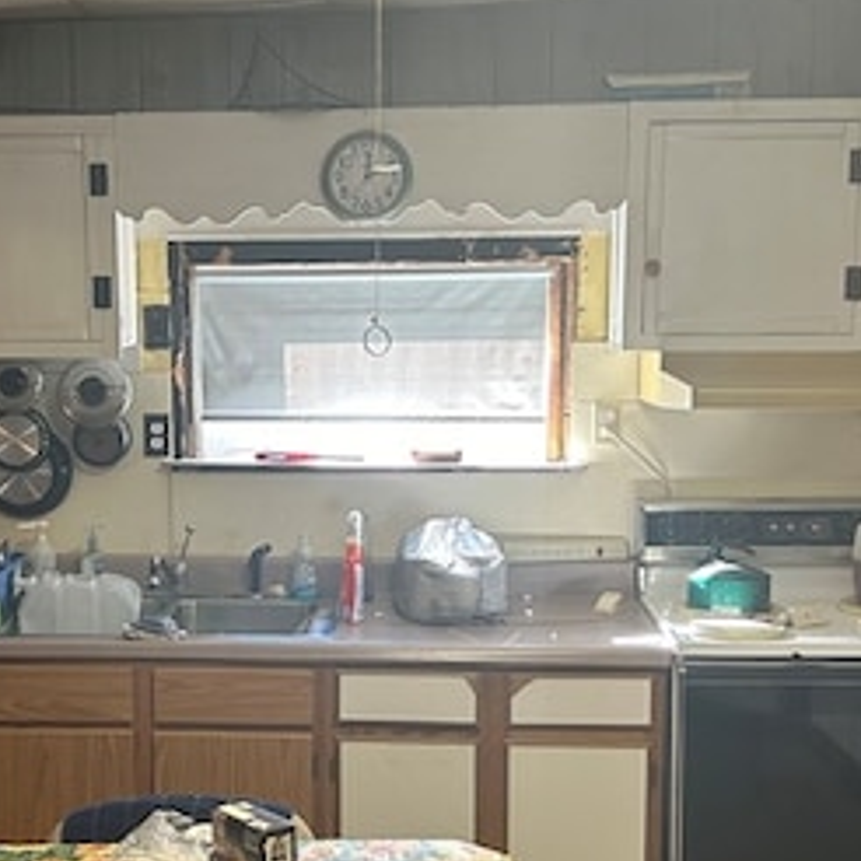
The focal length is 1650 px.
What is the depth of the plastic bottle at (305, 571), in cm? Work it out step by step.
Opposite edges: (303, 535), (303, 603)
Real size ≈ 16.5 cm
Size in the image = 603 - 535 = 68 px
Distance from the camera = focal length · real size / size in the image = 1650 · 16.5 / 68 = 400.4 cm
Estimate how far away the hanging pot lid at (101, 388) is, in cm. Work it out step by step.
Opposite edges: (58, 392), (134, 392)
Real size ≈ 18.5 cm
Size in the image = 134 - 58 = 76 px
Distance from the camera = focal length · real size / size in the image = 1650 · 18.5 / 76 = 401.6 cm
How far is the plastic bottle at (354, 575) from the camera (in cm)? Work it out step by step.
Opposite edges: (358, 510), (351, 627)
Real size ≈ 27.6 cm
Size in the image = √((358 - 351)² + (627 - 510)²) = 117 px
Distance from the camera = focal length · real size / size in the image = 1650 · 27.6 / 117 = 389.2 cm
